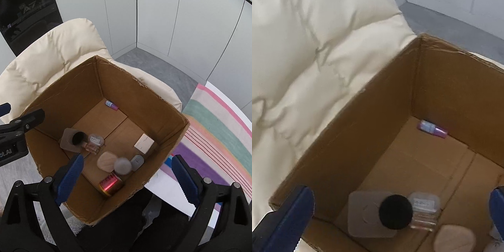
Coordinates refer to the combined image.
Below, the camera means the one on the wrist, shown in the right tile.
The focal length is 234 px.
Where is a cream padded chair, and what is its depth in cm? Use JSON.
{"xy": [259, 81], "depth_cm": 29.6}
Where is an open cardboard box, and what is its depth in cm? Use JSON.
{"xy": [478, 100], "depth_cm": 32.5}
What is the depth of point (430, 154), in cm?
43.2
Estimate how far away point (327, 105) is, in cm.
41.2
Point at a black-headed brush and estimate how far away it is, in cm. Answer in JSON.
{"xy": [397, 211], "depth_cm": 34.7}
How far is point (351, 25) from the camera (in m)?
0.384
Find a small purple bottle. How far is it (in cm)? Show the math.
Position in the image: (433, 129)
Edge pixels: (419, 124), (447, 134)
Span in pixels = √((447 − 419)² + (134 − 124)²) = 30 px
Real span ≈ 5.8 cm
Depth = focal length × real span / span in pixels = 234 × 5.8 / 30 = 45.2 cm
